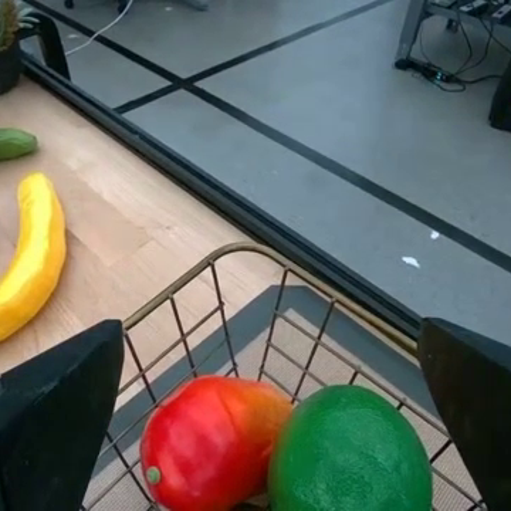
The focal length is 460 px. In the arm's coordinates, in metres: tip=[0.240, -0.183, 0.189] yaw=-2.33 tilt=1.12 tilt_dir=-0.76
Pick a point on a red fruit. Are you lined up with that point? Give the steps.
Red fruit: pixel (213, 427)
Where the gripper would land if lowered straight down: (252, 492)
Offset right in the image ≈ -0.017 m
Offset up in the image ≈ 0.024 m
Image right, in the arm's axes = (cos(yaw), sin(yaw)) = (cos(-2.33), sin(-2.33)) = (-0.688, -0.725)
Image up, in the arm's axes = (-sin(yaw), cos(yaw)) = (0.725, -0.688)
Move = offset right × image right + offset up × image up = -0.017 × (-0.688, -0.725) + 0.024 × (0.725, -0.688) = (0.029, -0.004) m
Goal = tip + move = (0.240, -0.183) + (0.029, -0.004) = (0.269, -0.187) m
Distance to move = √(0.029² + (-0.004)²) = 0.029 m
Lined up (within 0.02 m)? 0.029 ≥ 0.02, so no
